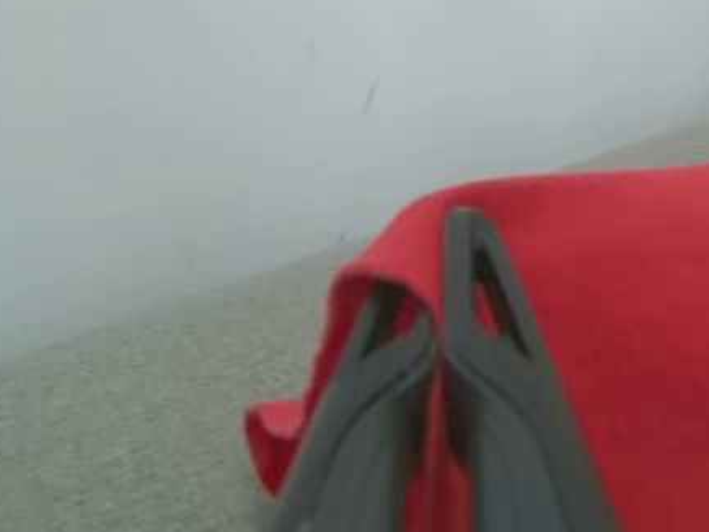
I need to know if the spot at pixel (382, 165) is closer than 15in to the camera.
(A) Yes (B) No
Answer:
(B) No
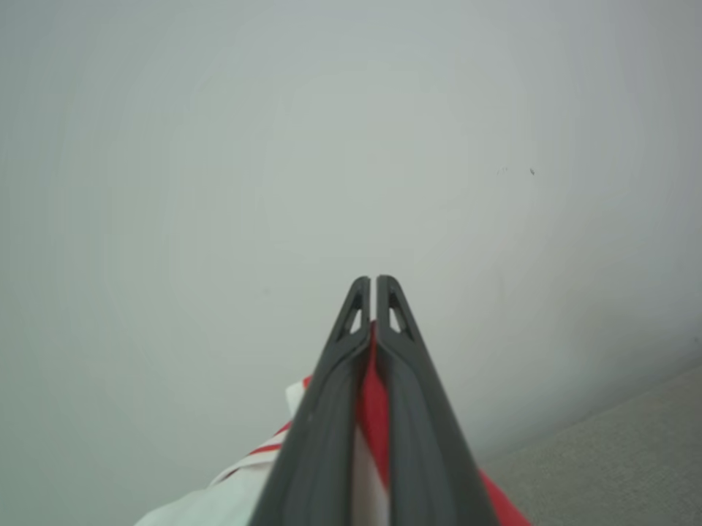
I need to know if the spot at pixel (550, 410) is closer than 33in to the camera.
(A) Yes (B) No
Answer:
(A) Yes
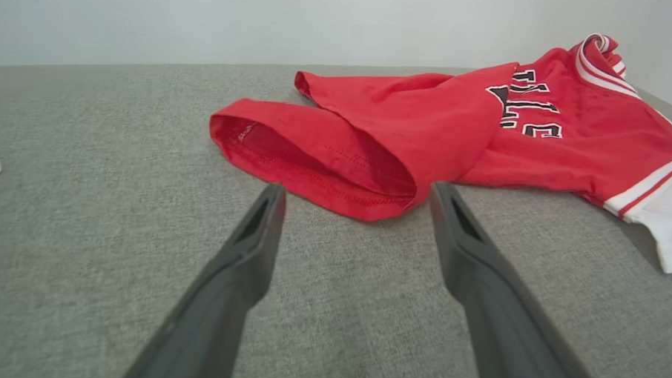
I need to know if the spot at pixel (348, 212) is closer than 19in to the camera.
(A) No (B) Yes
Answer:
(B) Yes
